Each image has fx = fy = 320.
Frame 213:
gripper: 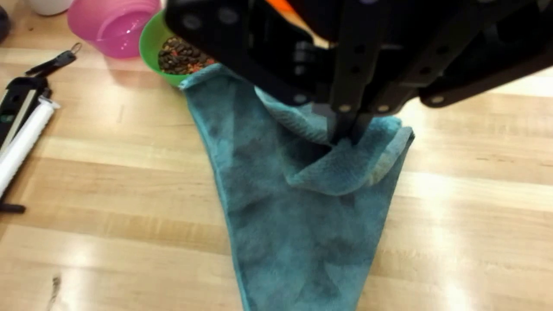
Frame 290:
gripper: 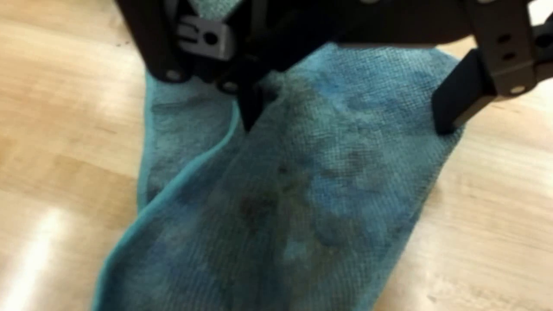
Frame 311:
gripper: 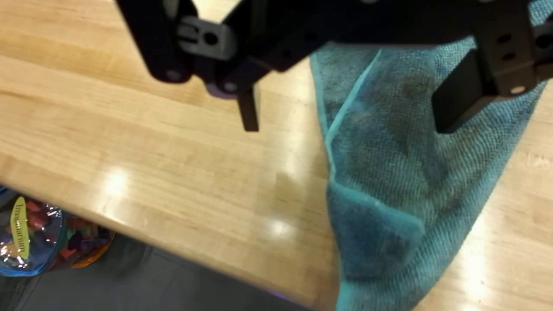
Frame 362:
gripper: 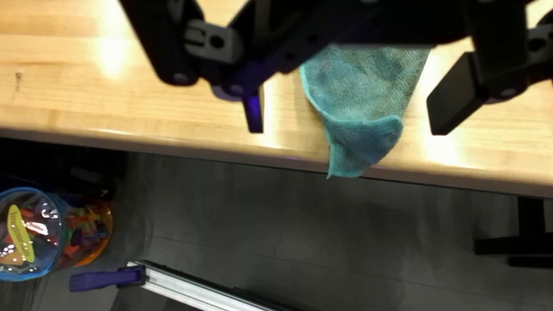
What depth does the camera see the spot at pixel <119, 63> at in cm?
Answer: 24.2 centimetres.
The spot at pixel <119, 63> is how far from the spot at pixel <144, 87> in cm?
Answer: 3.0 centimetres.
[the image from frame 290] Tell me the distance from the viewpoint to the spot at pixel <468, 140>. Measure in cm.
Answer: 16.9 centimetres.
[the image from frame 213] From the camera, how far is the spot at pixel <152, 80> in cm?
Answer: 31.6 centimetres.
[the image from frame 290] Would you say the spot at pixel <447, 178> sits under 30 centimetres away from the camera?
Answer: Yes.
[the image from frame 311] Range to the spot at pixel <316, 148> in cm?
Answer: 20.3 centimetres.
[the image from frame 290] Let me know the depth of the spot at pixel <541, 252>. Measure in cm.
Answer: 14.7 centimetres.
